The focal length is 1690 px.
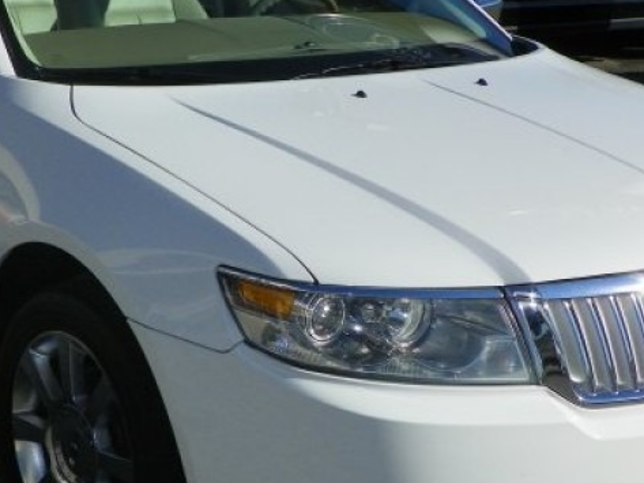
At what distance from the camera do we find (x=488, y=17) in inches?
200

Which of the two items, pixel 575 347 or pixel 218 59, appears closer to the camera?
pixel 575 347

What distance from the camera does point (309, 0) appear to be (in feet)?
15.9

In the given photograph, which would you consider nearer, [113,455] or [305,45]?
[113,455]

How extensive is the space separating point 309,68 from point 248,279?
1.22 metres

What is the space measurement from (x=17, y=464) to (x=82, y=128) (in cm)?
81

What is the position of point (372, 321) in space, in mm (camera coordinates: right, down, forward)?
(96, 153, 3225)

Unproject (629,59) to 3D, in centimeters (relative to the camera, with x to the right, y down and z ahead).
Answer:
(205, -122, 1140)

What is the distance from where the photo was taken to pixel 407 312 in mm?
3232

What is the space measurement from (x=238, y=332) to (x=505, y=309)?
510 mm

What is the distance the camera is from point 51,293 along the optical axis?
12.1 feet

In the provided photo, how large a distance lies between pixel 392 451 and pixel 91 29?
1.72 metres

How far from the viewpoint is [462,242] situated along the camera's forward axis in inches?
131

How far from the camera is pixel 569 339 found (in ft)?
10.7

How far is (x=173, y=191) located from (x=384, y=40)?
1.38m

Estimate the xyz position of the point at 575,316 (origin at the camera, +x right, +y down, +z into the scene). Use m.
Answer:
(0.48, 0.14, 3.26)

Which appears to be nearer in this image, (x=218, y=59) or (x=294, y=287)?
(x=294, y=287)

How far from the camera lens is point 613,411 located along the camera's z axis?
3.24m

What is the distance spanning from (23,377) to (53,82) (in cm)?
71

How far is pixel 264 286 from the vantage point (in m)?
3.24

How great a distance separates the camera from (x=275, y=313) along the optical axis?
3.23m
